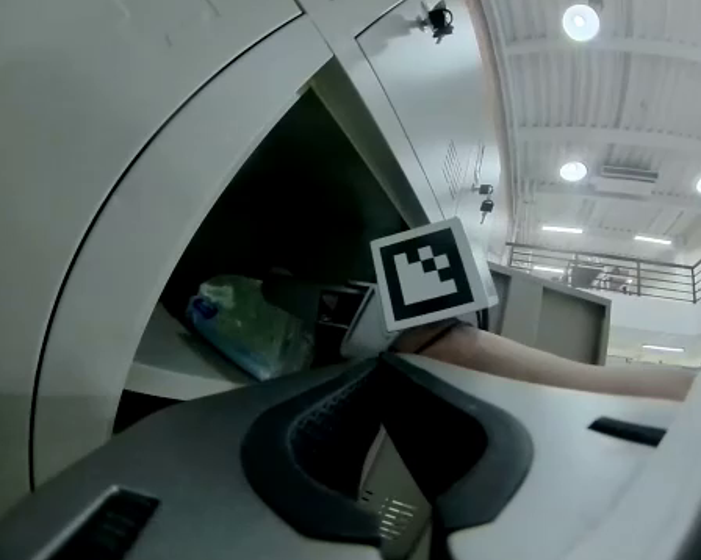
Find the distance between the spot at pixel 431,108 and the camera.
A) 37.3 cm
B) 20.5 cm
B
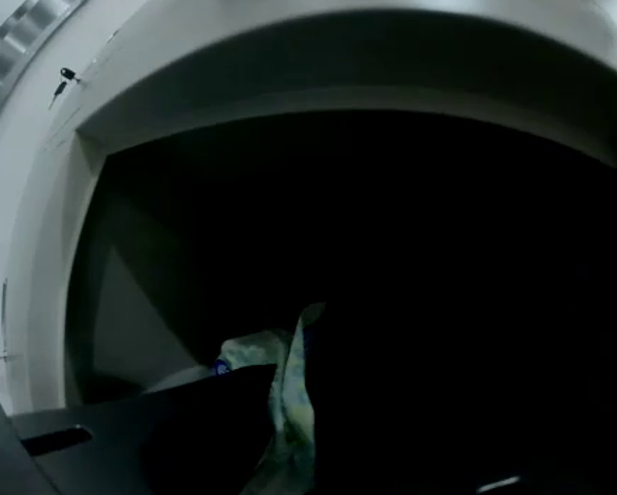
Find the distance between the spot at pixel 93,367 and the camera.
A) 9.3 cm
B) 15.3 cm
A
